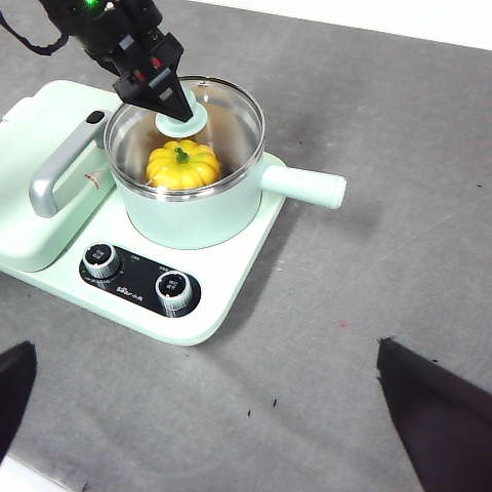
measured depth of the pumpkin ... 48 cm
